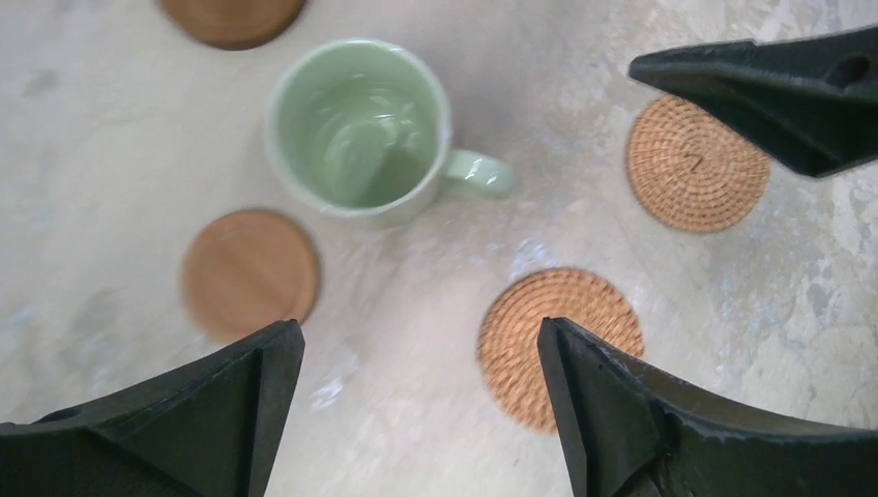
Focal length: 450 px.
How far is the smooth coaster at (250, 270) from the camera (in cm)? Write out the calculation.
True size ≈ 9.0 cm
Edge pixels: (182, 291), (315, 254)
Size in pixels = sqrt((315 - 182)^2 + (291 - 254)^2) = 138 px
Depth = focal length * true size / size in pixels = 450 * 9.0 / 138 = 29.3 cm
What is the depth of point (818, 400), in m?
0.294
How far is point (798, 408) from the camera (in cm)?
29.4
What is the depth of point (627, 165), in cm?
30.0
